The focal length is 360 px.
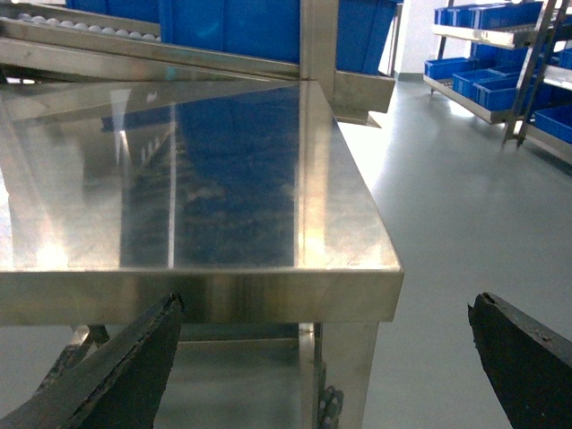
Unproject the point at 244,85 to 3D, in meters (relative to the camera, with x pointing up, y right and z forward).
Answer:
(0.232, -0.076, 0.654)

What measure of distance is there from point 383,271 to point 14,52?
2.627ft

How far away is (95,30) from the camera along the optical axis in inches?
38.34

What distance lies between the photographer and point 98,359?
2.91 inches

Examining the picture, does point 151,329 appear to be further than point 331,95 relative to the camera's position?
No

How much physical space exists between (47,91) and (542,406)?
30.04 inches

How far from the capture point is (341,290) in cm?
19.7

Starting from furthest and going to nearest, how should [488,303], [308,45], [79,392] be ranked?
[308,45] > [488,303] > [79,392]

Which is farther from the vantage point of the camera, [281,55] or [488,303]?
[281,55]

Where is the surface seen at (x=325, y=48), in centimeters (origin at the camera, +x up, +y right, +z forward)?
(30.4, 7.1, 65.9)

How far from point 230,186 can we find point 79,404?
0.229 m

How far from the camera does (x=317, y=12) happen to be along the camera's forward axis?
0.632 meters

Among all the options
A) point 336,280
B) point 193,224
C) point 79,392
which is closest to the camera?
point 79,392

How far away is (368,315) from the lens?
207 millimetres

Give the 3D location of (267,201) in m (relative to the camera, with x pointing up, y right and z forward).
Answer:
(0.009, -0.013, 0.260)

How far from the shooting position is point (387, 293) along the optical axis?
198 millimetres

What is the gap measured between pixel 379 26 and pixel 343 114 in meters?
0.183

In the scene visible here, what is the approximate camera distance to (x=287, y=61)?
0.742 metres

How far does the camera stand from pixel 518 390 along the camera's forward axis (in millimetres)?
80

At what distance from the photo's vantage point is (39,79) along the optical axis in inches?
27.89

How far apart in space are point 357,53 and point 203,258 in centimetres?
68.0

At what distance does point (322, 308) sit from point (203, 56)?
25.54 inches

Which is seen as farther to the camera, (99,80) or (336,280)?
(99,80)
